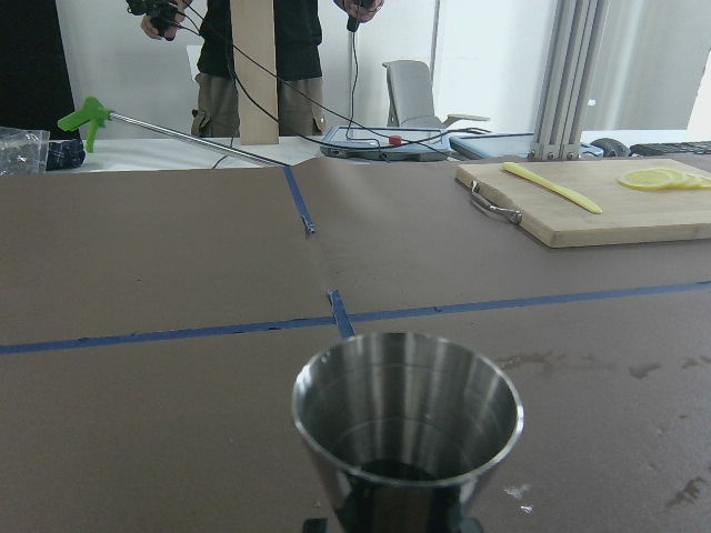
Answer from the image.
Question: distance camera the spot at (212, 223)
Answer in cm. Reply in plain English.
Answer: From the viewpoint of this photo, the spot at (212, 223) is 51.2 cm away.

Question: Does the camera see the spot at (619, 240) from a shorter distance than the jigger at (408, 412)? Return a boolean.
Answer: False

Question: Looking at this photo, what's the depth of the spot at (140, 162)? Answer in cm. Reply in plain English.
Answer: Relative to the camera, the spot at (140, 162) sits at a depth of 108.6 cm.

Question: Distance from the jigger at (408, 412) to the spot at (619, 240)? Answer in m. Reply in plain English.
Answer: Between the spot at (619, 240) and the jigger at (408, 412), the distance is 0.389 m.

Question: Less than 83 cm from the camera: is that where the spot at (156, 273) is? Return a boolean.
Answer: True

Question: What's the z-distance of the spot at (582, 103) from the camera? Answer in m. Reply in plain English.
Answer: The estimated depth of the spot at (582, 103) from the camera is 0.724 m.

